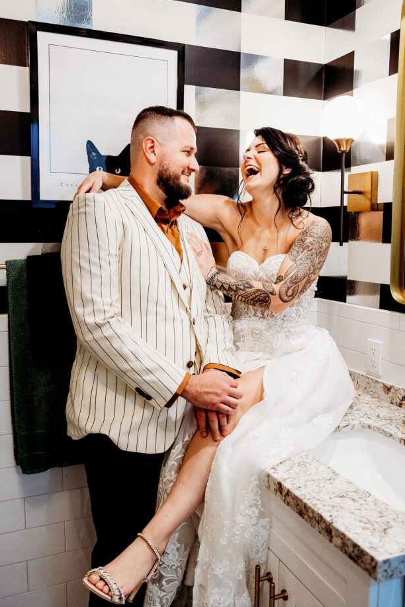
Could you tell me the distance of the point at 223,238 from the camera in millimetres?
1943

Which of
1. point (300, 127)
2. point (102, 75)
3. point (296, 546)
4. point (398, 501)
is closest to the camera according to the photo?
point (296, 546)

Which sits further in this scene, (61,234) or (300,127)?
(300,127)

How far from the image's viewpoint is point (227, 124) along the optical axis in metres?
1.93

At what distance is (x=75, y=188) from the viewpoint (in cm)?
173

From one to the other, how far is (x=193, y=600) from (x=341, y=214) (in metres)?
1.39

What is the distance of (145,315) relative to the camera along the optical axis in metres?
1.47

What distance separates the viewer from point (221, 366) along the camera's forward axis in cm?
149

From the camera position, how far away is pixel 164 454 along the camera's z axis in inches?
61.3

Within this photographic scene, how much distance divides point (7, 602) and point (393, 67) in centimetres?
237

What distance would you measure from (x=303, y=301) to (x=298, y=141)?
614mm

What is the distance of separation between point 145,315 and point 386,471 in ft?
2.88

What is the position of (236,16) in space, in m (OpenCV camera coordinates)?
(0.13, -1.12, 1.90)

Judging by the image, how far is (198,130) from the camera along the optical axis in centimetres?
189

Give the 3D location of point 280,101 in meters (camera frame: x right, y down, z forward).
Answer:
(0.32, -0.83, 2.02)

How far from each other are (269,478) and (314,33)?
178 cm

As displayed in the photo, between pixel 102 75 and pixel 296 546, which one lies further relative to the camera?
pixel 102 75

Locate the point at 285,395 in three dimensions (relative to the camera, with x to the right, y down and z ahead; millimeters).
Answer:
(251, 277, 1503)

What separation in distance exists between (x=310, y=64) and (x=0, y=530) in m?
2.19

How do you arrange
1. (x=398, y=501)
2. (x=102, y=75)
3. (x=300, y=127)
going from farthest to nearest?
(x=300, y=127) > (x=102, y=75) > (x=398, y=501)

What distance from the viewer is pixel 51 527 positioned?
73.1 inches

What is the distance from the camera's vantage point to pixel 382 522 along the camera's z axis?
106 cm

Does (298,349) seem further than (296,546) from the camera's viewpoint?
Yes
